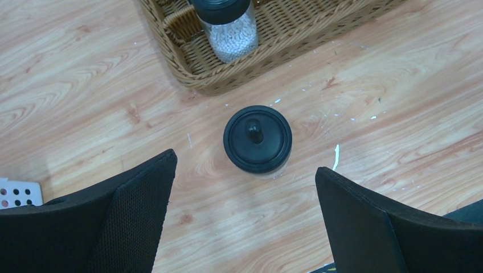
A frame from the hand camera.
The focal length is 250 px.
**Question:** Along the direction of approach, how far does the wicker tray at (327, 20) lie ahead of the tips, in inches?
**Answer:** 8.2 inches.

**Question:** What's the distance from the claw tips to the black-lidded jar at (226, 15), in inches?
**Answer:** 6.9 inches.

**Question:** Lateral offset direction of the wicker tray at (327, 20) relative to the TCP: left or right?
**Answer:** Right.

